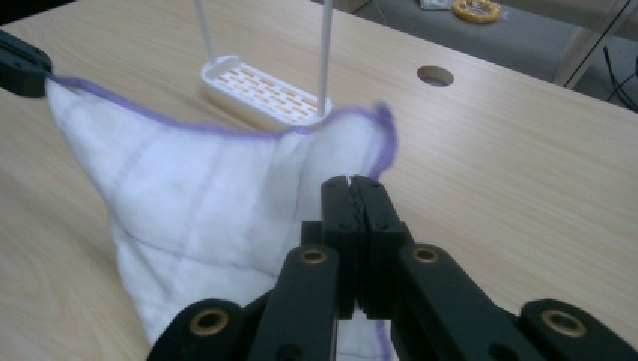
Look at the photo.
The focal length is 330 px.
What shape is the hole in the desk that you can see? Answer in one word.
Round
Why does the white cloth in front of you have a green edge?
Its edge is purple, not green.
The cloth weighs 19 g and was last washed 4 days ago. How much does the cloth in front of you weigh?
19 g
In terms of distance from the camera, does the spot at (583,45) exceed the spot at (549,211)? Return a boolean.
True
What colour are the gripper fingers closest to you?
The gripper fingers are black.
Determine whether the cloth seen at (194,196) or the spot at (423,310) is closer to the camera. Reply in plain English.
The spot at (423,310) is in front.
